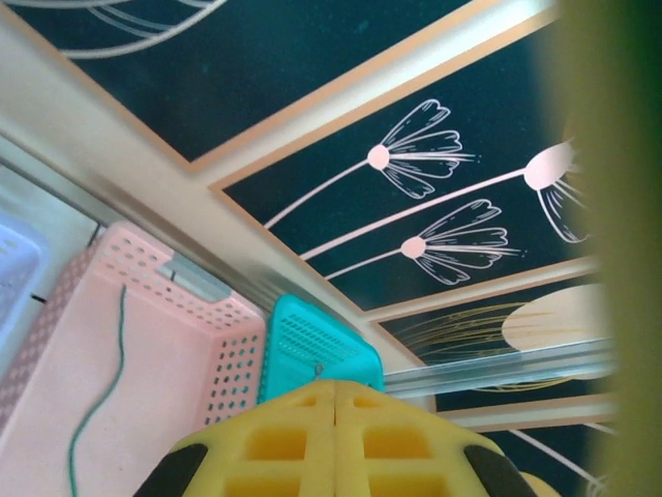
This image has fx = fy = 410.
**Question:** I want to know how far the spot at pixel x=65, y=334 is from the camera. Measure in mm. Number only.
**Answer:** 365

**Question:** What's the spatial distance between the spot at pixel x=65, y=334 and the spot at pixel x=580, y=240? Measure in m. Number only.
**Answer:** 0.545

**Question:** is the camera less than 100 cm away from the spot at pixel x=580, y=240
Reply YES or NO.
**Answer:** YES.

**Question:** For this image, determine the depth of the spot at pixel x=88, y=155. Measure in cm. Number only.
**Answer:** 40.5

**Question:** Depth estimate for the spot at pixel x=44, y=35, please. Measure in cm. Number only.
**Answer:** 31.0

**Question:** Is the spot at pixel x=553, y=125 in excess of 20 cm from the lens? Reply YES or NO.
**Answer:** YES.

